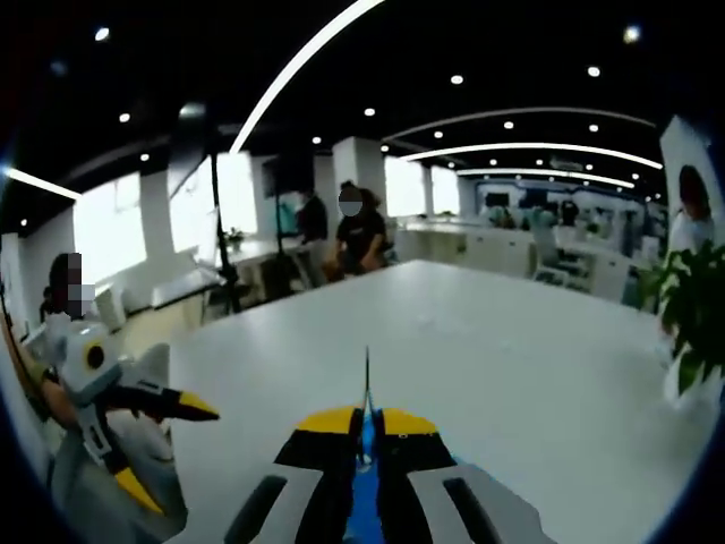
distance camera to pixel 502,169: 4.57 metres.
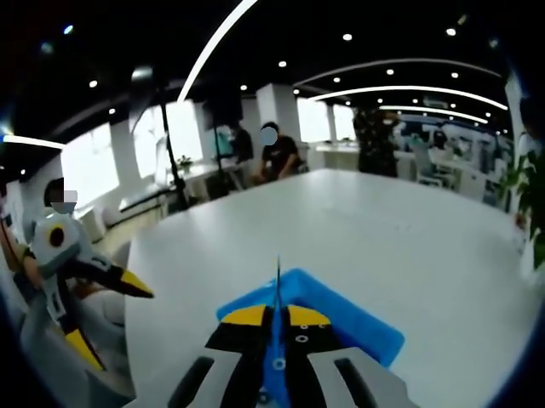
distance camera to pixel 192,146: 3.60 metres.
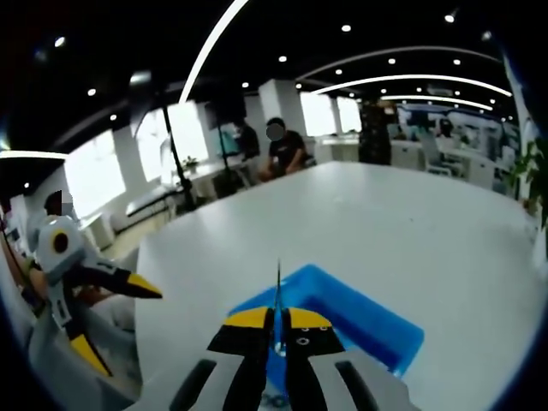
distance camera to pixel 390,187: 0.55 metres.
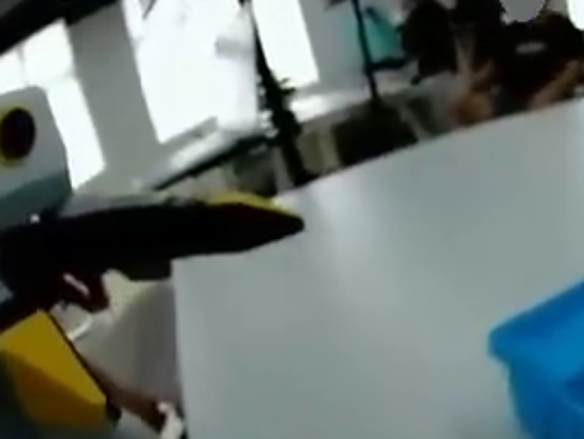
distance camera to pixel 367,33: 1.90 metres.
